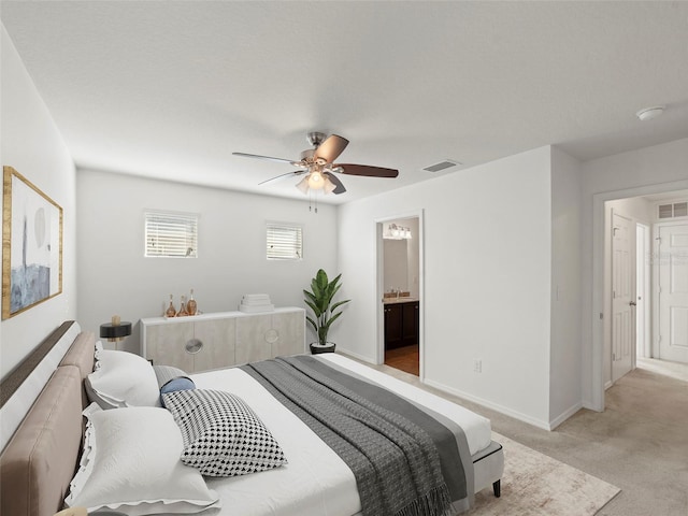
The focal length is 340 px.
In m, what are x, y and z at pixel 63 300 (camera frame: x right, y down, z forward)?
(-2.32, 0.35, 2.81)

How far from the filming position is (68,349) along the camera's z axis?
216cm

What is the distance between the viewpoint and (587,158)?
3342mm

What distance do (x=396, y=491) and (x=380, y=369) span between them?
10.6 ft

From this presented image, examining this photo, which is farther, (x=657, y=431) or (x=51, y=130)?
(x=657, y=431)

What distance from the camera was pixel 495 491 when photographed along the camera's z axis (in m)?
2.09

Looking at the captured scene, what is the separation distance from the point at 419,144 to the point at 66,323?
10.7 ft

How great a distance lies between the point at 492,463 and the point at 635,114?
8.30ft

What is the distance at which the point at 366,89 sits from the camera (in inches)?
81.0

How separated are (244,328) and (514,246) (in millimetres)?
3327

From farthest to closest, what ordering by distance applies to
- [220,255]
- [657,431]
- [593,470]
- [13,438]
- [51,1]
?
[220,255]
[657,431]
[593,470]
[51,1]
[13,438]

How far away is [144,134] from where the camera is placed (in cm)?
279

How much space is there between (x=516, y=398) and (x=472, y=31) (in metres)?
3.10

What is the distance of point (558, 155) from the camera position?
3.09 meters

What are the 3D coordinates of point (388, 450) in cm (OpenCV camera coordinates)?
(22, 94, 164)

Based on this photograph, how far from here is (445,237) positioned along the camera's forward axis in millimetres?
3939

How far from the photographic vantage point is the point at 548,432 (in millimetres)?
2934

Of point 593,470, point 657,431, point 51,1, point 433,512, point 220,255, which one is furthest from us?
point 220,255

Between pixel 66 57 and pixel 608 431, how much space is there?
4.67 m

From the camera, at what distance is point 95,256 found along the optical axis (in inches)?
153

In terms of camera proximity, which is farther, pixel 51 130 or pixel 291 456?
pixel 51 130

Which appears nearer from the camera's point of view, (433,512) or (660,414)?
(433,512)

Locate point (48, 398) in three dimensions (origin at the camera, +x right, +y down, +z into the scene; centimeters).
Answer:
(-117, 56, 134)
